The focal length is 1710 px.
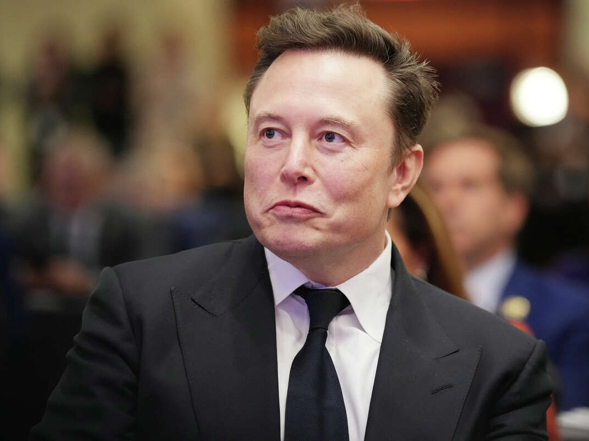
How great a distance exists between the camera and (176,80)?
22.8 m

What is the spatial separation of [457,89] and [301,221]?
68.9 feet

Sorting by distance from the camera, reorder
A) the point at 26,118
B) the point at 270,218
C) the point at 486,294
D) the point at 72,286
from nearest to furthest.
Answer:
1. the point at 270,218
2. the point at 486,294
3. the point at 72,286
4. the point at 26,118

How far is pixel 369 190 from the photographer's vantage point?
4.08m

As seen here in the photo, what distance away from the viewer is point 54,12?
22.9 m

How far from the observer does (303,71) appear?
157 inches

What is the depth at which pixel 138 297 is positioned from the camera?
4044 mm

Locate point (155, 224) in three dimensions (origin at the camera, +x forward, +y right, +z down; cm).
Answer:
(1276, -103, 3)

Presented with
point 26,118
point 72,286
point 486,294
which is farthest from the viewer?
point 26,118

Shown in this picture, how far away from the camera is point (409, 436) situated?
3.98 m

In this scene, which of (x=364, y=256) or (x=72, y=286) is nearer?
(x=364, y=256)

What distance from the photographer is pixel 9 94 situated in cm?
2201

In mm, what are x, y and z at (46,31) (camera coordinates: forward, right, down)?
(22525, -3259, -2486)

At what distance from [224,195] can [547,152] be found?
284 centimetres

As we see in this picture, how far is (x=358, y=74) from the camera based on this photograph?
4.04 meters

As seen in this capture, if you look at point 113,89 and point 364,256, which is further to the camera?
point 113,89

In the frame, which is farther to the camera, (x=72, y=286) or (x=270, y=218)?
(x=72, y=286)

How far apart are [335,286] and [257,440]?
557mm

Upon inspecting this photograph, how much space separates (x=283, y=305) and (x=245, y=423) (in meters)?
0.47

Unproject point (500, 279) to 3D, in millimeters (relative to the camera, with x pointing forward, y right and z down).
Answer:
(8325, 1001, 286)

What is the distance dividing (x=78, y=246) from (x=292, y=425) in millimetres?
8632

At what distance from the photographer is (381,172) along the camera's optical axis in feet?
13.6

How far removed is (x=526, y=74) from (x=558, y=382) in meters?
12.6
